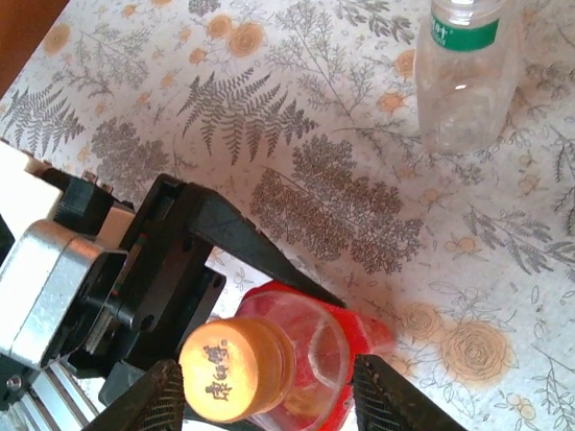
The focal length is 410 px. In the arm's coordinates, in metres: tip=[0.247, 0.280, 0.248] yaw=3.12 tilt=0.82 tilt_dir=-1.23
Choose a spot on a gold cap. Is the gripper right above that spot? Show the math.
Gold cap: at (238, 361)
Going straight down, the gripper lands at: (325, 369)
Error right in the picture ~ -0.014 m
Error up in the picture ~ 0.004 m
Picture right, in the arm's axes = (cos(yaw), sin(yaw)) = (cos(3.12), sin(3.12)) = (-1.000, 0.022)
Picture up, in the arm's axes = (-sin(yaw), cos(yaw)) = (-0.022, -1.000)
Move = error right * picture right + error up * picture up = -0.014 * (-1.000, 0.022) + 0.004 * (-0.022, -1.000) = (0.014, -0.004) m
Target = tip + move = (0.247, 0.280) + (0.014, -0.004) = (0.261, 0.276) m
Distance to move = sqrt(0.014**2 + (-0.004)**2) = 0.015 m
Lined up (within 0.02 m)? 0.015 < 0.02, so yes
